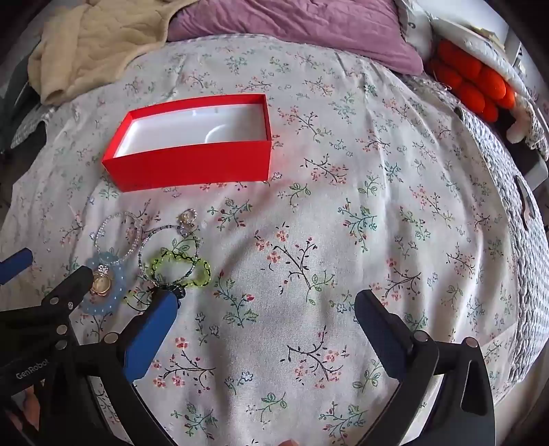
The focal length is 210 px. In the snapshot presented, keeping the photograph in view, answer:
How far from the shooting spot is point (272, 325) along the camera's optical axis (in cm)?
15.9

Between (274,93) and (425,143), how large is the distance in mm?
273

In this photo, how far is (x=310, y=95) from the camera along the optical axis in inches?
11.49

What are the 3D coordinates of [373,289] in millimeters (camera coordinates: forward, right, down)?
(176, 99, 53)

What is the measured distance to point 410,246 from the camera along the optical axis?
19.1 centimetres

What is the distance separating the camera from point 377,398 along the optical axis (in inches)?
5.06

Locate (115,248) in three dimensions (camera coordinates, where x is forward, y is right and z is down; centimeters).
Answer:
(18.2, -16.3, 1.7)

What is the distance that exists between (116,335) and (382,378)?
203 millimetres

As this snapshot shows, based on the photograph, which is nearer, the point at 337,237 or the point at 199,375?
the point at 199,375

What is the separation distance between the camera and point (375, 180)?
22.7 cm

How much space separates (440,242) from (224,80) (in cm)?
41.7

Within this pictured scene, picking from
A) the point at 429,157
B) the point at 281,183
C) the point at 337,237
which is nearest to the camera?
the point at 337,237

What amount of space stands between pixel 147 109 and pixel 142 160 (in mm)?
95

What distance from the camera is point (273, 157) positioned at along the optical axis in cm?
23.9

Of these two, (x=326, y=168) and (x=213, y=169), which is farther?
(x=326, y=168)

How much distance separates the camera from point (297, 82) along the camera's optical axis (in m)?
0.303

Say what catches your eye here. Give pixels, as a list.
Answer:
- purple pillow (295, 27)
- green bracelet (182, 270)

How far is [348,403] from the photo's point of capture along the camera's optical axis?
12.9 cm
